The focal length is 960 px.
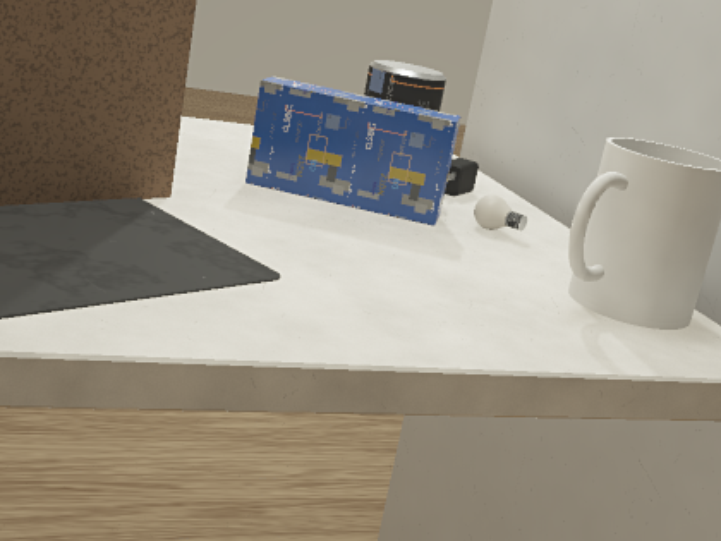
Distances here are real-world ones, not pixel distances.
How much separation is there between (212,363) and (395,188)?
354 millimetres

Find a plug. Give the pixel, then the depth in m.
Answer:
(460,177), 0.911 m

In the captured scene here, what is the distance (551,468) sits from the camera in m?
0.93

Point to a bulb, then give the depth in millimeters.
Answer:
(496, 213), 805 millimeters

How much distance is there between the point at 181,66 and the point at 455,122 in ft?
0.73

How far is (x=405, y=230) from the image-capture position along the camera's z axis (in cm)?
77.0

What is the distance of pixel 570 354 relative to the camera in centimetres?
57.4

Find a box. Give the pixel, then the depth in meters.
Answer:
(351, 150), 0.795 meters

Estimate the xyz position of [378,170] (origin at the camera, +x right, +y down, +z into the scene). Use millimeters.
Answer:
(15, -83, 796)

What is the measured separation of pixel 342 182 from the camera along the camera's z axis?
80.5cm

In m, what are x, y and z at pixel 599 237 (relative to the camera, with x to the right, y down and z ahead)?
(0.163, -0.022, 0.653)

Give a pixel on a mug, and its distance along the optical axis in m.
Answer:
[648, 232], 0.630 m

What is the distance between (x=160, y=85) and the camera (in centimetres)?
69.6

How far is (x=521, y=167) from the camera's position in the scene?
102.7 centimetres

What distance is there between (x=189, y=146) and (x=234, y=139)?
0.251 feet

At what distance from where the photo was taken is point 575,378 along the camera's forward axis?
0.55 m

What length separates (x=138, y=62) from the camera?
2.219 feet

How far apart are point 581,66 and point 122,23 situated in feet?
1.52
